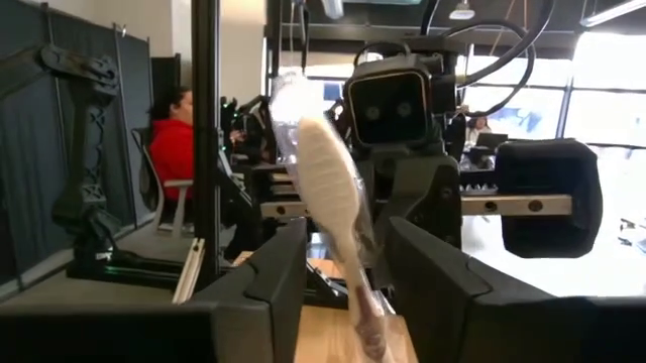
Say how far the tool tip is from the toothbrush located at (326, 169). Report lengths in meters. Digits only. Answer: 0.025
